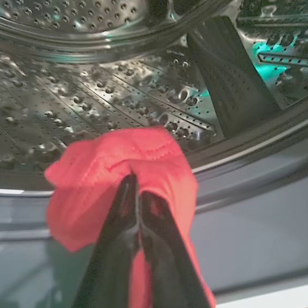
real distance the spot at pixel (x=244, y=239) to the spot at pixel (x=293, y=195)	3.9 centimetres
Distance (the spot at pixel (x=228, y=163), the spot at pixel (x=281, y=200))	4.2 centimetres
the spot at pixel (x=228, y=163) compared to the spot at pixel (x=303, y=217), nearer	The spot at pixel (x=303, y=217)
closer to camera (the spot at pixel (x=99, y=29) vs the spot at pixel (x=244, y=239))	The spot at pixel (x=244, y=239)
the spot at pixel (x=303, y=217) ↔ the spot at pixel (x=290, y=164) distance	3.1 centimetres
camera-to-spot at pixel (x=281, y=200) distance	15.9 centimetres
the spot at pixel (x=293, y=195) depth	15.5 centimetres
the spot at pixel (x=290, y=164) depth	16.1 centimetres
